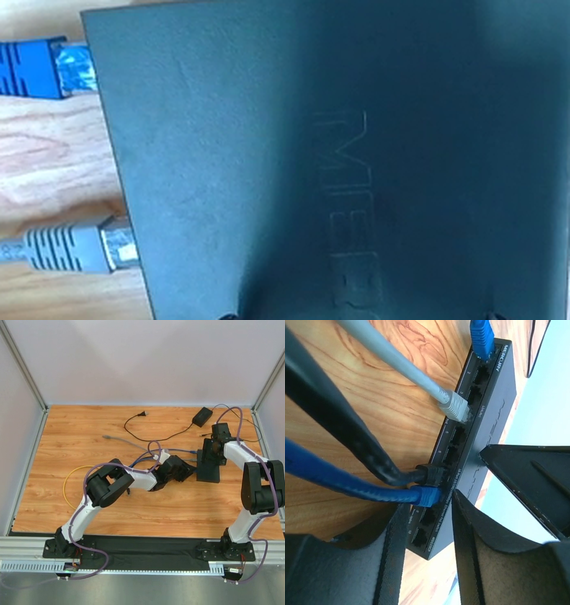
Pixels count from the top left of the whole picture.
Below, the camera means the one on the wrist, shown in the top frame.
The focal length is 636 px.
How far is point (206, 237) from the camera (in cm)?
14.3
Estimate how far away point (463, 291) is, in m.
0.146
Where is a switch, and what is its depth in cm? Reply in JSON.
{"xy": [389, 121], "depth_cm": 13.0}
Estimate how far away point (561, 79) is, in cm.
12.6
